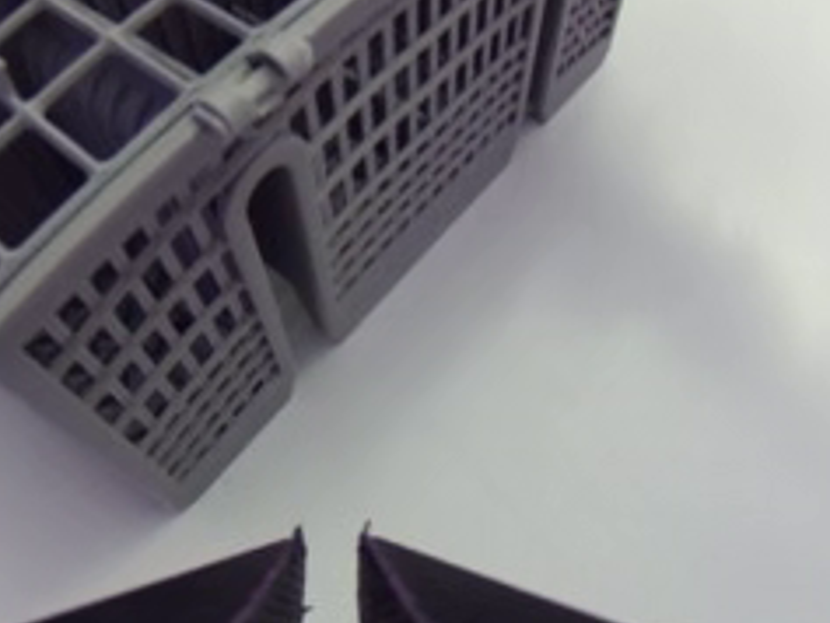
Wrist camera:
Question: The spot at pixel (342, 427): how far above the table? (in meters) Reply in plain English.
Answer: Measured up from the table, the spot at pixel (342, 427) is at 0.000 m.

